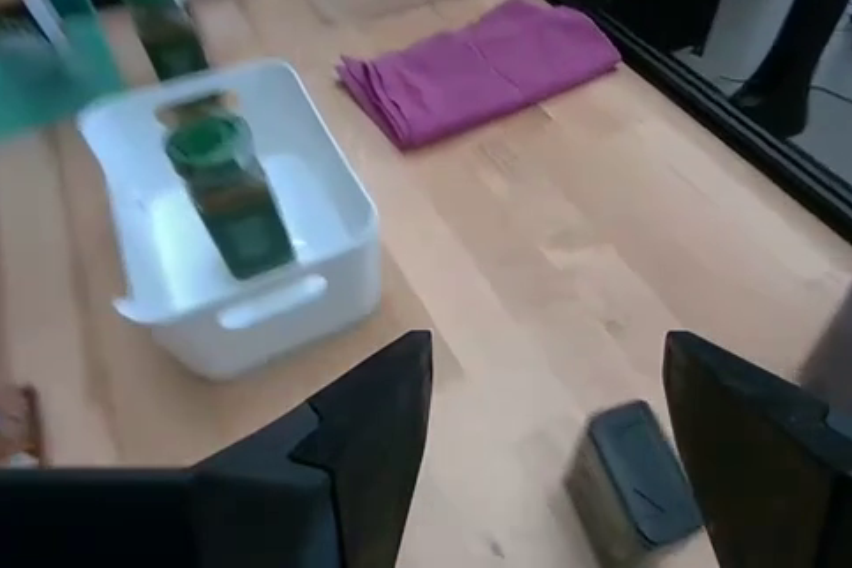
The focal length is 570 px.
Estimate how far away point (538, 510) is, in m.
0.301
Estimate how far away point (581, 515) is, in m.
0.293
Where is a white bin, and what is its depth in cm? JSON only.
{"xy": [226, 321], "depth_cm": 29.9}
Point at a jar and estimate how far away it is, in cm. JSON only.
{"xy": [210, 152], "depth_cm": 30.2}
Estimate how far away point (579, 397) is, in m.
0.342
